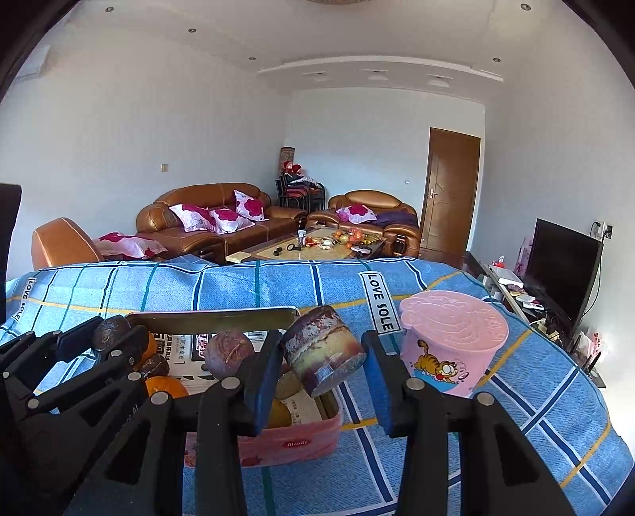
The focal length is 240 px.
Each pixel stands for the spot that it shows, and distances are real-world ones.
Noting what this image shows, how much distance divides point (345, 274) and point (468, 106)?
4505 millimetres

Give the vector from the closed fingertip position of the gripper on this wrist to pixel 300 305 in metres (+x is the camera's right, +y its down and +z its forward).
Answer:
(-0.026, 0.002, 0.169)

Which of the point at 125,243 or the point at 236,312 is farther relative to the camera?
the point at 125,243

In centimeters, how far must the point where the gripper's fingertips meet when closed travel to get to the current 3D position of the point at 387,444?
11.2

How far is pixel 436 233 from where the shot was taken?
3.733 metres

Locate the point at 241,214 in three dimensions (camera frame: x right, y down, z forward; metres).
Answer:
(-0.918, -0.681, 2.691)

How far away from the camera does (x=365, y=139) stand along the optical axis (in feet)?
11.898

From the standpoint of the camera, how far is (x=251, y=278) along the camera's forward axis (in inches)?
12.07

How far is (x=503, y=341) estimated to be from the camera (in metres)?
0.148

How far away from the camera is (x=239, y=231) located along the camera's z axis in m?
2.323

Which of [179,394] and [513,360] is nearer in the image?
[179,394]

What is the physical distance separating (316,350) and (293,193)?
381.7 cm

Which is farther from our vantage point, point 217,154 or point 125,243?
point 217,154

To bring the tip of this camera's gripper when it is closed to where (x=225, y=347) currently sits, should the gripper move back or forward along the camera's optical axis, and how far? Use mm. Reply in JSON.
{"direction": "forward", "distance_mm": 56}

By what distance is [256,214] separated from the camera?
2.868 meters

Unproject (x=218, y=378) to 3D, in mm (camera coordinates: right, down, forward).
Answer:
(-88, 90, 184)

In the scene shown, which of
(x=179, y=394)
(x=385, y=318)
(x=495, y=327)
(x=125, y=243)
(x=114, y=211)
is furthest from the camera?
(x=114, y=211)

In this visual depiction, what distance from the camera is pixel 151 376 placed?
6.23 inches

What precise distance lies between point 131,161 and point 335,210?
2.773 m

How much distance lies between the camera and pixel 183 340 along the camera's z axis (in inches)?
9.27

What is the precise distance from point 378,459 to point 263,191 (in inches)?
160.28

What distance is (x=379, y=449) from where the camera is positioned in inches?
5.80

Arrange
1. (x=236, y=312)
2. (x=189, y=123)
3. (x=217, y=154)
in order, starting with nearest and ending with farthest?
(x=236, y=312) → (x=189, y=123) → (x=217, y=154)

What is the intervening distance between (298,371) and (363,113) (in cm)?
445.3

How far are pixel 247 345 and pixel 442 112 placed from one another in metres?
4.469

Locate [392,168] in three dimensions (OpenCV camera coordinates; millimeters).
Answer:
(1187, -1733, 3638)

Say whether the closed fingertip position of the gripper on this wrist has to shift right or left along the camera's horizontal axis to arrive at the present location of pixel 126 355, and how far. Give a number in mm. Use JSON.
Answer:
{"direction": "left", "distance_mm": 109}
